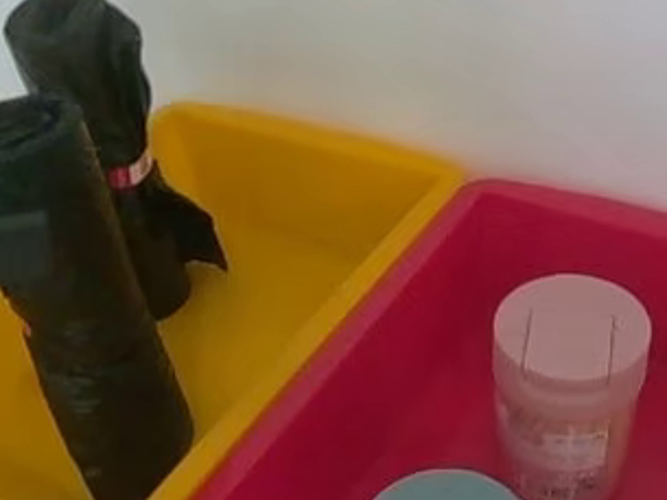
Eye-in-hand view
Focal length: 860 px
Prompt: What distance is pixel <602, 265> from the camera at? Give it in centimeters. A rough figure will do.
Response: ~36 cm

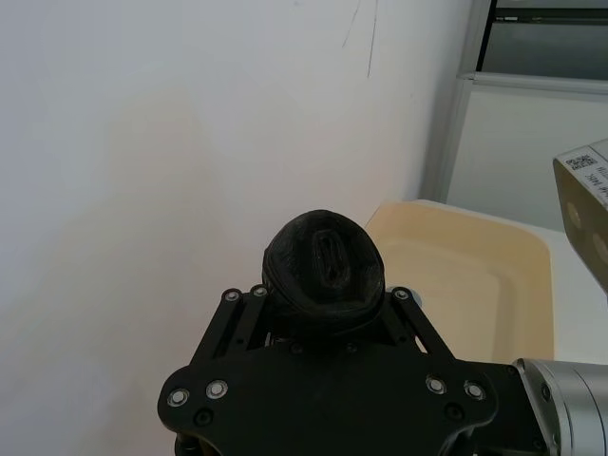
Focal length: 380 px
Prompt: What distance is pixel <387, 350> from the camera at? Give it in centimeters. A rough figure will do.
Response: ~12 cm

